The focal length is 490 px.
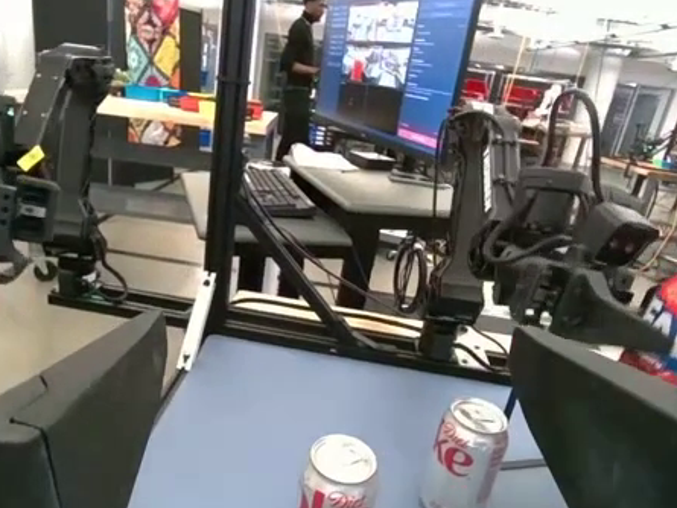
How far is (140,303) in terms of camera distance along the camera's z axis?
2.664 feet

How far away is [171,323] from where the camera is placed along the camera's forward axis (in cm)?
78.1

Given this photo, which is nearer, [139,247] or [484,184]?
[484,184]

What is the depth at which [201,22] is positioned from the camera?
3.556m

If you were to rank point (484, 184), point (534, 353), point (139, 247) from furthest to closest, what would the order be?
point (139, 247), point (484, 184), point (534, 353)

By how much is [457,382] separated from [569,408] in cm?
71.4

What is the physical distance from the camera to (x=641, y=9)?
194.49 inches

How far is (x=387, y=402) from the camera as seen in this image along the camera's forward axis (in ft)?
2.262

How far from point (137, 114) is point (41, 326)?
1113 millimetres

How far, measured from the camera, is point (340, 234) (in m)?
1.177

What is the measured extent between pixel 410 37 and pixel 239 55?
0.693 meters

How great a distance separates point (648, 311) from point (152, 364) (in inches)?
15.53

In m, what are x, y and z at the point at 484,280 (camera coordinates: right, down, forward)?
(0.171, 0.032, 0.594)

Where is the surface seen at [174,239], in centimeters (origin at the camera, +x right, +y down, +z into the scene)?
(-115.9, -10.1, 338.8)

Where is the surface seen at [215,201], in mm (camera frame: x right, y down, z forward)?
(-181, -76, 708)

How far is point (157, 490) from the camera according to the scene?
47.7cm

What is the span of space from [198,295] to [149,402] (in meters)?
0.664

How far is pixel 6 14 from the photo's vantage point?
3.341 meters

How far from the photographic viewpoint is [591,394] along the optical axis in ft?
0.281

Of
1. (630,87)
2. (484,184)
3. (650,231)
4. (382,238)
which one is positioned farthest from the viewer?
(630,87)

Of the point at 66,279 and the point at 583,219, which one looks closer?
the point at 583,219

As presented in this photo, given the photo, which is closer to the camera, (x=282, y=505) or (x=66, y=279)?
(x=282, y=505)

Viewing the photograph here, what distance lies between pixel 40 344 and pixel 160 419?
1868 millimetres
